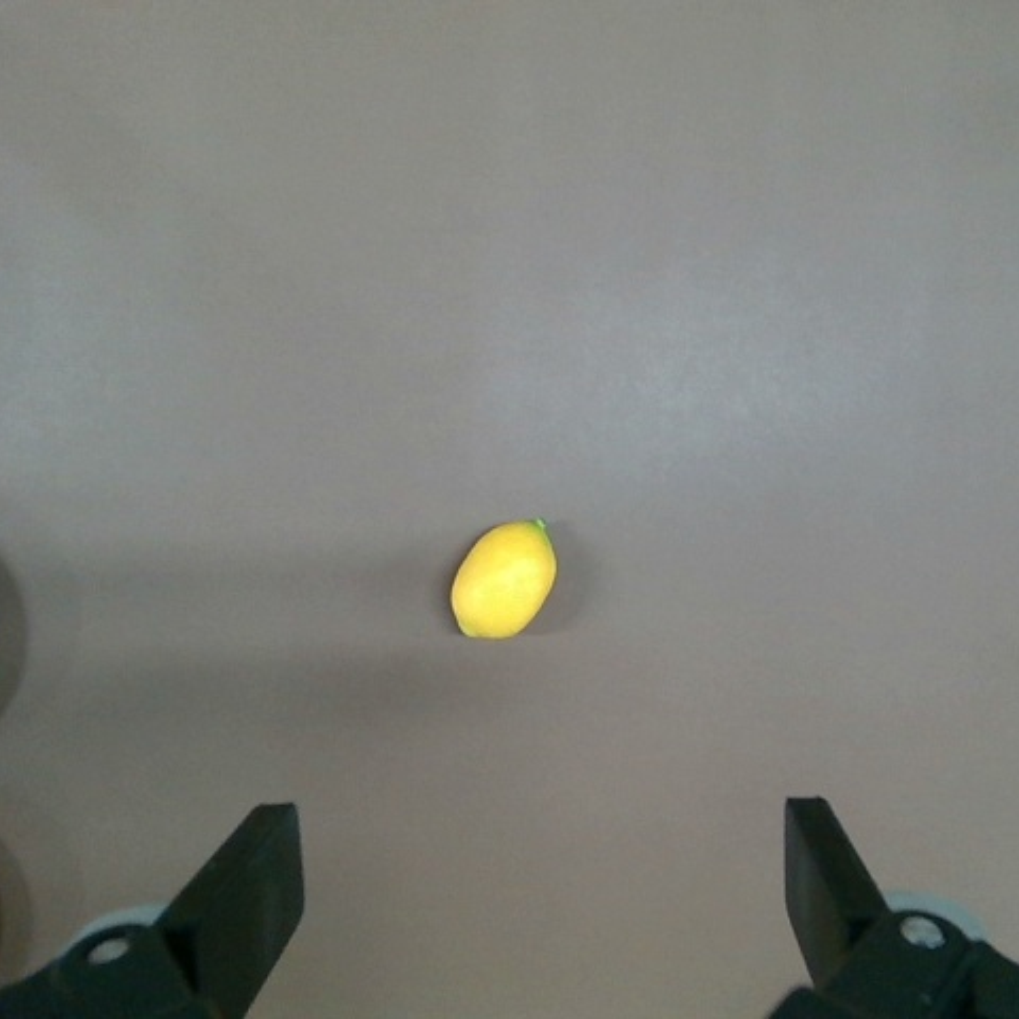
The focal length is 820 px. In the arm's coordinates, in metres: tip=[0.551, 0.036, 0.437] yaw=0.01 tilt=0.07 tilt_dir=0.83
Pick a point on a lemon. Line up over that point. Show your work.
Lemon: pixel (506, 574)
Where the gripper would land: (552, 561)
Gap right in the picture ≈ -0.031 m
Gap up in the picture ≈ -0.007 m
Picture right, in the arm's axes = (cos(yaw), sin(yaw)) = (cos(0.01), sin(0.01)) = (1.000, 0.010)
Picture up, in the arm's axes = (-sin(yaw), cos(yaw)) = (-0.010, 1.000)
Move = gap right × picture right + gap up × picture up = -0.031 × (1.000, 0.010) + (-0.007) × (-0.010, 1.000) = (-0.031, -0.007) m
Goal = tip + move = (0.551, 0.036) + (-0.031, -0.007) = (0.520, 0.029) m
Length of the move = √((-0.031)² + (-0.007)²) = 0.032 m
Lined up already (within 0.02 m)? 0.032 ≥ 0.02, so no
